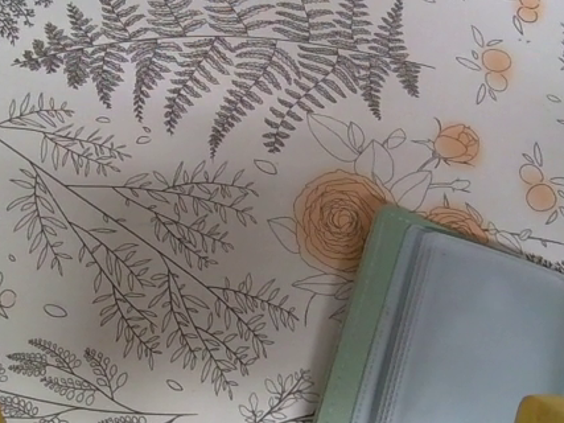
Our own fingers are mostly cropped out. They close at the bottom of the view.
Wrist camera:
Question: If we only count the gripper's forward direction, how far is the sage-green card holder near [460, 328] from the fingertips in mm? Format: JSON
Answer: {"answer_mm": 76}

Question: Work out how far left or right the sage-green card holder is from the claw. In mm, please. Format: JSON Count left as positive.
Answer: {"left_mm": -70}

